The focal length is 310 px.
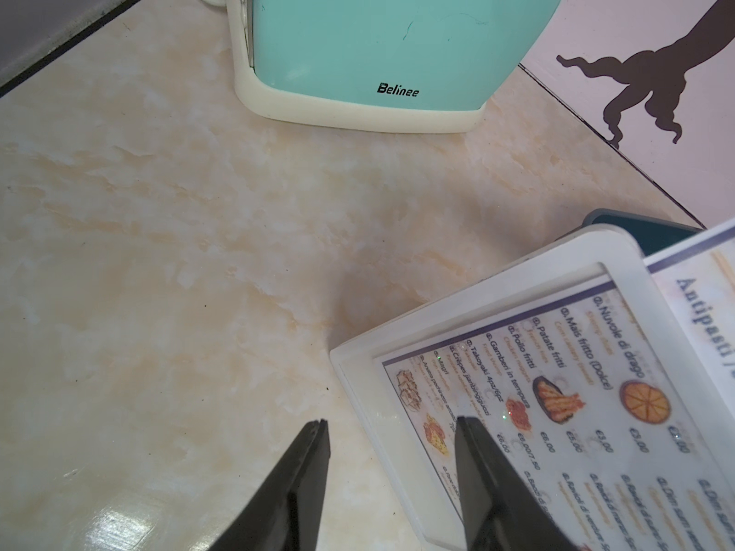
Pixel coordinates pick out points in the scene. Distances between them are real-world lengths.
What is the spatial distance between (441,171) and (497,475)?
33.1cm

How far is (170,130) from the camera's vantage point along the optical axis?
268 millimetres

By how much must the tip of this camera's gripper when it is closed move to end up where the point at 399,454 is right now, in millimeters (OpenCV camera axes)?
(18, 78, 138)

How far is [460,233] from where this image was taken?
0.341 meters

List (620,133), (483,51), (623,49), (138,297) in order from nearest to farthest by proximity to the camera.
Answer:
(138,297)
(483,51)
(623,49)
(620,133)

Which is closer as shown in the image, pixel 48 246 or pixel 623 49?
pixel 48 246

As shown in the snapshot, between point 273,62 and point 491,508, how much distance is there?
28.7 centimetres

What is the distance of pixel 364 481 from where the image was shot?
251 millimetres

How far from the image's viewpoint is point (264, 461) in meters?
0.234

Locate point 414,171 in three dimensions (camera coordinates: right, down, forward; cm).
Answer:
(5.4, -10.9, 34.1)

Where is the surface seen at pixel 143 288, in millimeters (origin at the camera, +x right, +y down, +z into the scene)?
(-161, 9, 237)

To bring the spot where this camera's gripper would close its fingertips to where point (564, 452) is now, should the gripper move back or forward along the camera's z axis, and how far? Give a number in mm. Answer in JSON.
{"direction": "forward", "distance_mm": 38}

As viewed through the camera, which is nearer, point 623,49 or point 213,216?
point 213,216

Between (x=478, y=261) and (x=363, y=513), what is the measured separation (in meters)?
0.246

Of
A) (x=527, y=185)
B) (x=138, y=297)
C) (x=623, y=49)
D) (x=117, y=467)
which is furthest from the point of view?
(x=623, y=49)

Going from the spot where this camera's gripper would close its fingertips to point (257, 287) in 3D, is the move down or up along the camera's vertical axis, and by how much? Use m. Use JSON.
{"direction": "up", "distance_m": 0.039}

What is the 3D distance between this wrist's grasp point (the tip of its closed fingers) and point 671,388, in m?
0.098

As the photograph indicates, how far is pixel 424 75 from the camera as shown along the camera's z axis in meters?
0.273

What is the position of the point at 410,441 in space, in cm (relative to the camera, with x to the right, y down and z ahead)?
(3.1, 10.9, 21.8)

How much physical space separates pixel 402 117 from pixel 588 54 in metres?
0.373

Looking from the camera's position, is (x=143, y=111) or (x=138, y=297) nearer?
(x=138, y=297)

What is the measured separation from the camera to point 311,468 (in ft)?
0.259

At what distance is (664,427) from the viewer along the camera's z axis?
0.104 metres

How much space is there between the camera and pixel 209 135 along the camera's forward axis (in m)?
0.278

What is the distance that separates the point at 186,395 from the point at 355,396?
0.121 metres

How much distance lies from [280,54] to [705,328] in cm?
28.5

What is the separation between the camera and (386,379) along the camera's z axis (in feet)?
0.706
